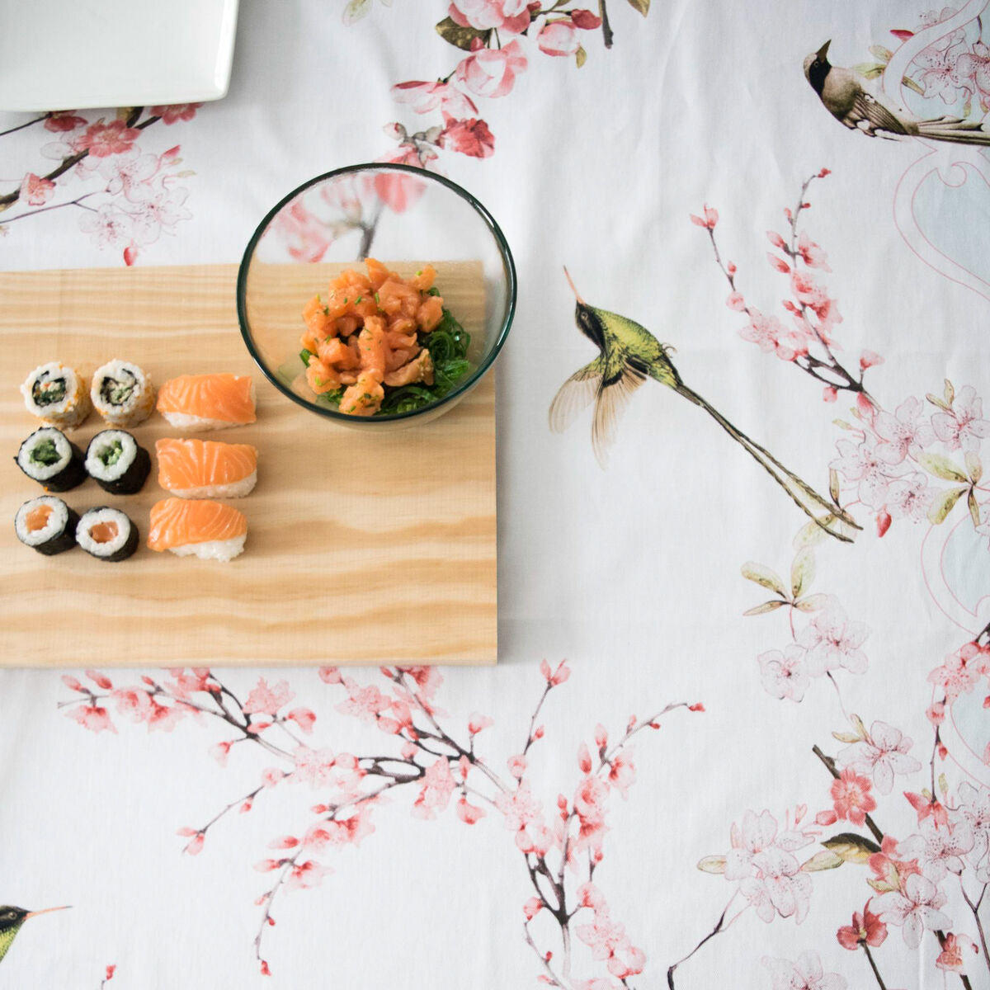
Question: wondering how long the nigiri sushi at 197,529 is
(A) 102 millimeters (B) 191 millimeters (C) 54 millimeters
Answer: C

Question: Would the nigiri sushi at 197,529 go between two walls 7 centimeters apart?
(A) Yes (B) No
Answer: A

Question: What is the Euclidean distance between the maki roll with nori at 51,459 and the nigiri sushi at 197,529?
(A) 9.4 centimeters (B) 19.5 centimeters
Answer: A

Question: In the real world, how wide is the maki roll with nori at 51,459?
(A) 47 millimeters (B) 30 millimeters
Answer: B

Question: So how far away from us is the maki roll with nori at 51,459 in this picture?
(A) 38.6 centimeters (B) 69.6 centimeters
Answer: B

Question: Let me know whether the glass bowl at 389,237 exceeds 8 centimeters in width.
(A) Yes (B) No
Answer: A

